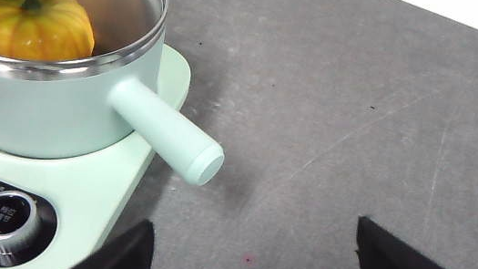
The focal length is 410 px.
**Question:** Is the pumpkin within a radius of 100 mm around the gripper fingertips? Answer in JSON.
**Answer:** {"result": false}

